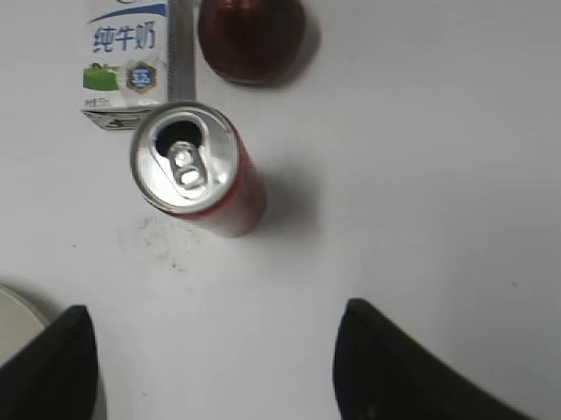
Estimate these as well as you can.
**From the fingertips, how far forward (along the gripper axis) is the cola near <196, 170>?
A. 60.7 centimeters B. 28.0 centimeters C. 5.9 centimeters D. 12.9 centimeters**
D

